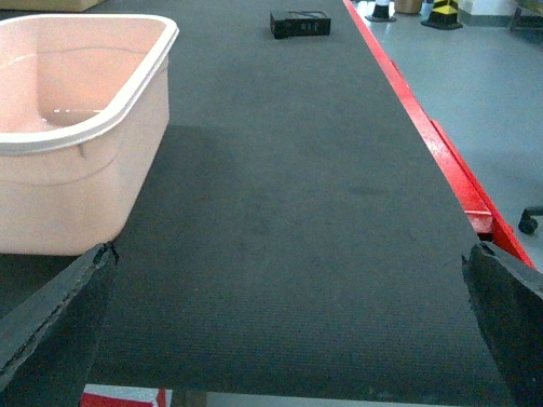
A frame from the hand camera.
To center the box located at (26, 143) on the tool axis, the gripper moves 16 cm left and 7 cm down.
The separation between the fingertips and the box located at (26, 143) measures 25 cm.
